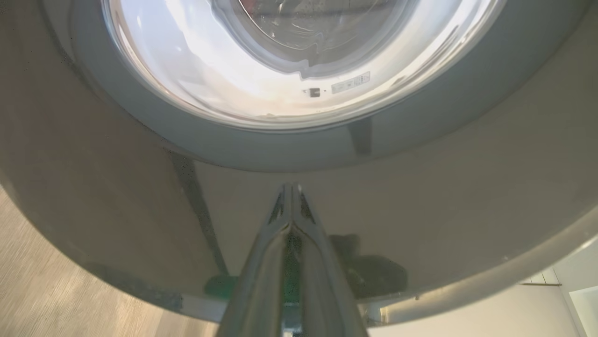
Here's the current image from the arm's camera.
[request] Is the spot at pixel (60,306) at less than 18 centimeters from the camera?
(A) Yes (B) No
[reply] B
